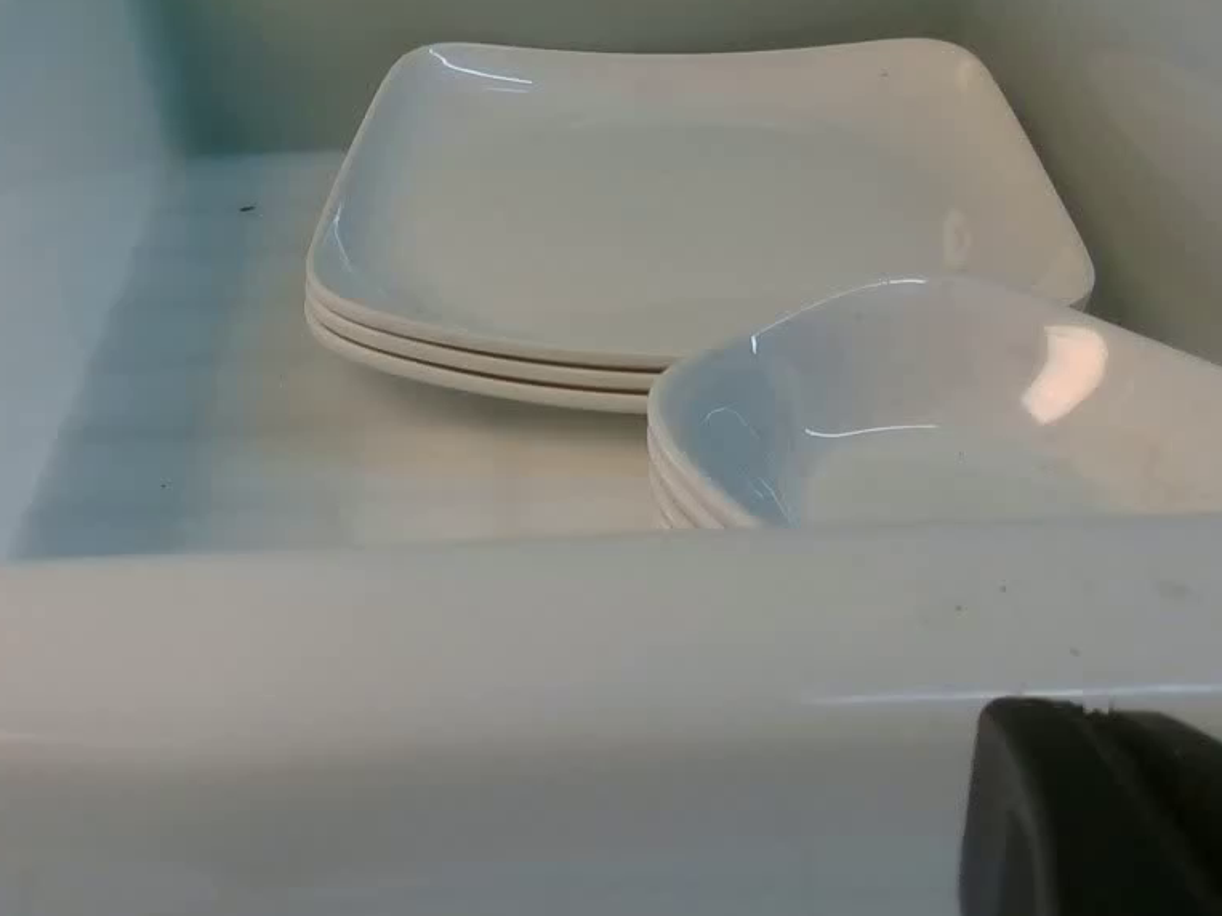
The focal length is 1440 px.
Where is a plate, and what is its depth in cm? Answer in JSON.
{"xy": [598, 207], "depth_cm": 49.2}
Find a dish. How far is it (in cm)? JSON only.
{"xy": [939, 399], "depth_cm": 34.1}
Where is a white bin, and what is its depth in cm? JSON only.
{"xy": [348, 759], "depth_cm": 13.9}
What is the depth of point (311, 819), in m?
0.14
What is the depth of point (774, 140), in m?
0.53
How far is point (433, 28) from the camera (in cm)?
58.0
